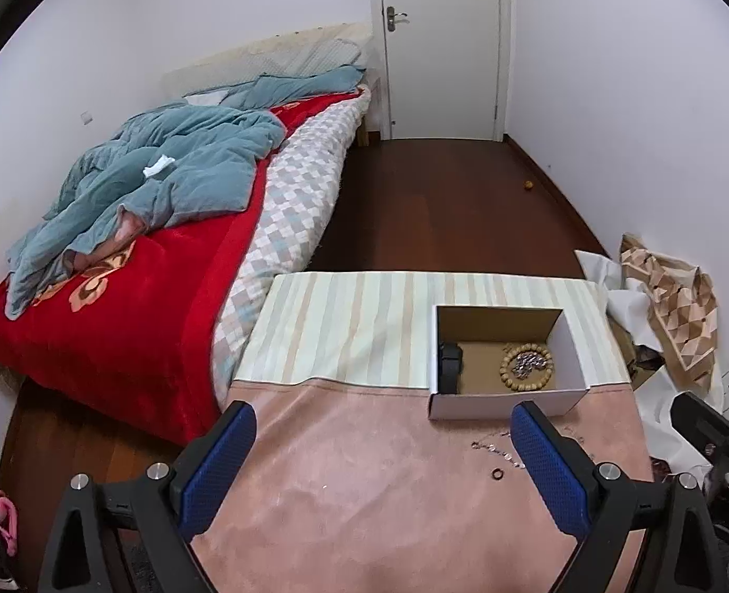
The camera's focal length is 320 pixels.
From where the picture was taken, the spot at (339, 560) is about 248 mm away.
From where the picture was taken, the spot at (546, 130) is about 1441 mm away.
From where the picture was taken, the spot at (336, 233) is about 1407 mm away.
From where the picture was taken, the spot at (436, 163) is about 1860 mm away.
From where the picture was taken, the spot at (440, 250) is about 1274 mm away.
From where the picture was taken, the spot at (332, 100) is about 1383 mm away.
